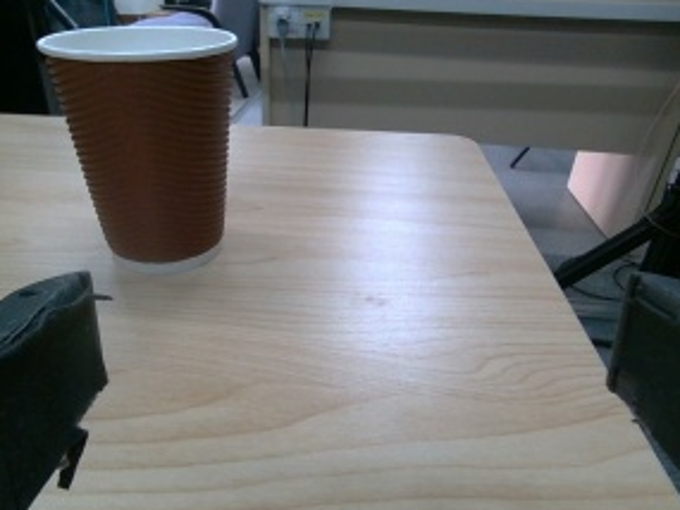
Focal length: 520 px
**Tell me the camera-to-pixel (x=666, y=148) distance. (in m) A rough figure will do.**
Close to 1.5 meters.

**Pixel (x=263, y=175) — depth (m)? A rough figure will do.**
Roughly 0.4 meters.

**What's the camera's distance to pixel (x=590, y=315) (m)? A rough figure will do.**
I'd estimate 1.4 meters.

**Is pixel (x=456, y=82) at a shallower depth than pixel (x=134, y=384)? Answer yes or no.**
no

